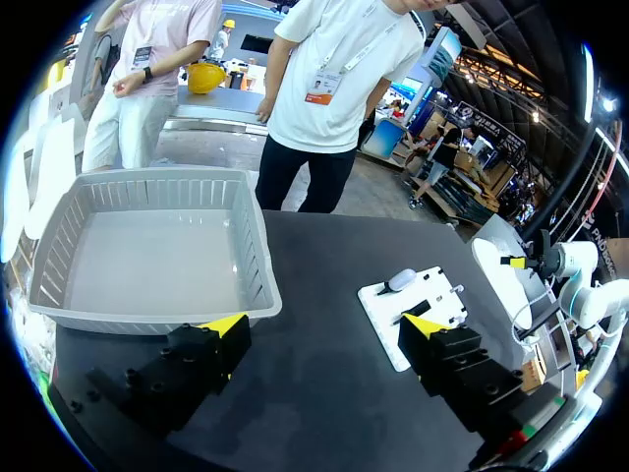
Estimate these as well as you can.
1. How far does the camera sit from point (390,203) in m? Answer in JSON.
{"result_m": 2.27}
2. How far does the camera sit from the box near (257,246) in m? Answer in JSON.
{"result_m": 0.22}
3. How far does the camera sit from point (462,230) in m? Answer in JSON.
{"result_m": 2.69}
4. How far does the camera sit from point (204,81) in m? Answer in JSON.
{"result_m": 0.69}
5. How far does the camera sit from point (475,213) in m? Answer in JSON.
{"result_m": 2.59}
